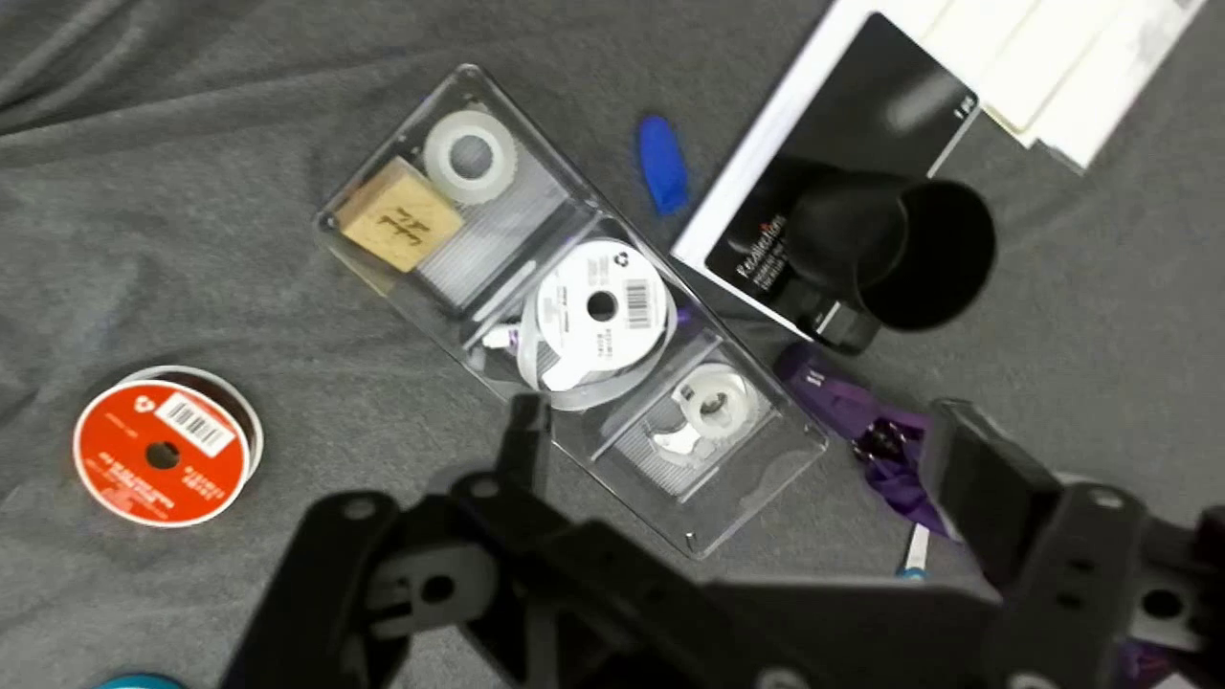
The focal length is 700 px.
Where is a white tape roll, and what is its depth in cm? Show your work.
Pixel: (470, 122)
Edges: (469, 110), (469, 204)
Size in the image = 204 - 110 = 94 px
Actual size ≈ 5.4 cm
Distance = focal length · actual size / size in the image = 700 · 5.4 / 94 = 40.2 cm
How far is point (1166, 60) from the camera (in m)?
0.49
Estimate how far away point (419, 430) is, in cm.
48.6
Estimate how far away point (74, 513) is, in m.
0.46
